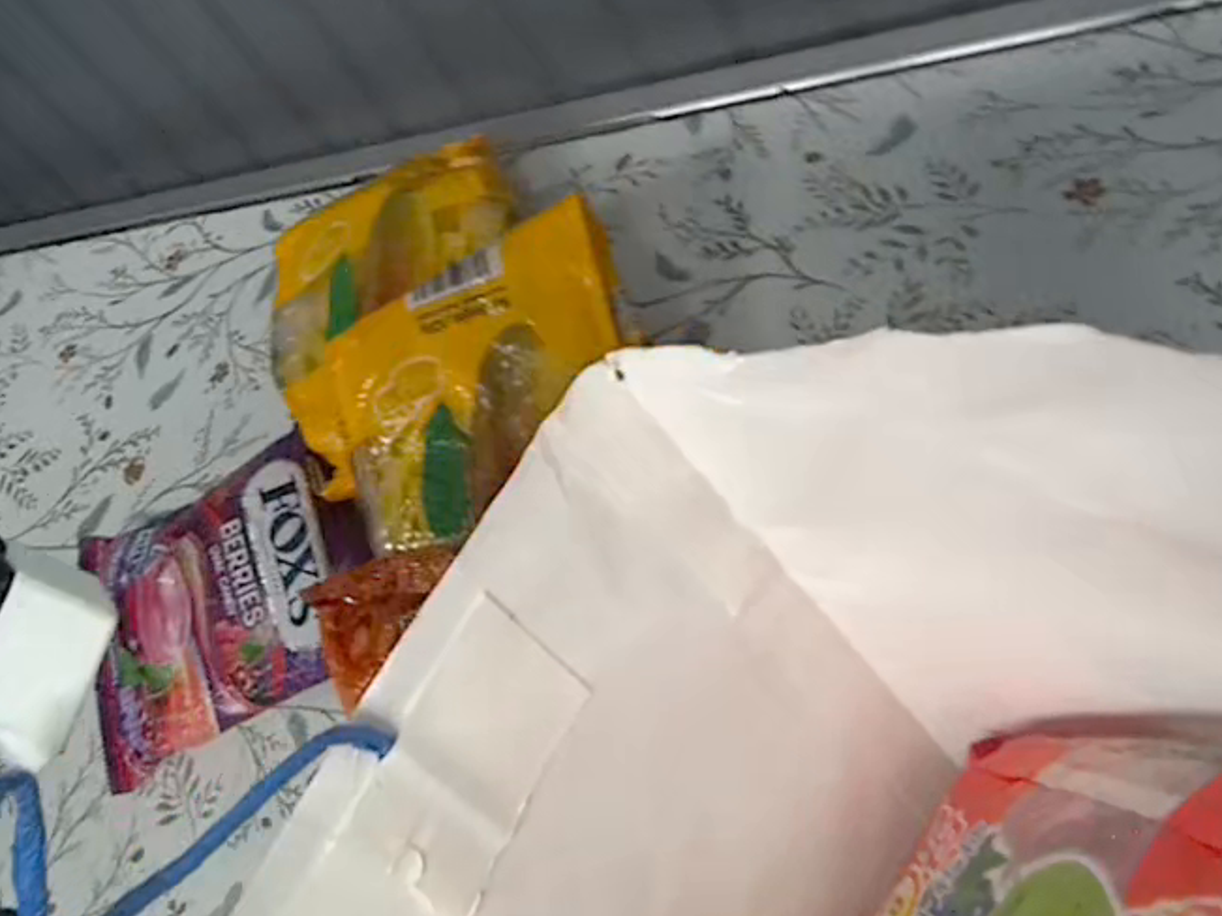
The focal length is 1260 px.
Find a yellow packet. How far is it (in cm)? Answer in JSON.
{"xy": [436, 207], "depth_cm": 64.8}
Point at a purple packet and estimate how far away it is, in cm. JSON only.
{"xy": [211, 575], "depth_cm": 63.5}
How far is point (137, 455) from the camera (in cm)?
76.1
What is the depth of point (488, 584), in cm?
27.8
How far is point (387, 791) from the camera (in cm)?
26.6
